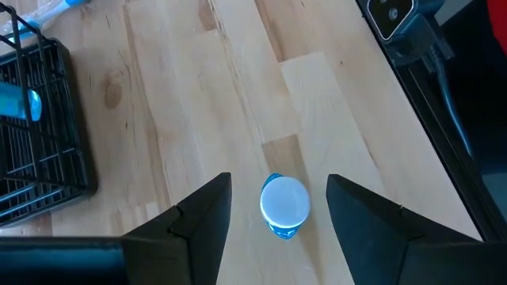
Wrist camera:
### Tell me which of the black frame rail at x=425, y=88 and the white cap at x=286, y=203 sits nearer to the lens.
The white cap.

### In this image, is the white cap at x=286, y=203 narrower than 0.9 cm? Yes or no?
No.

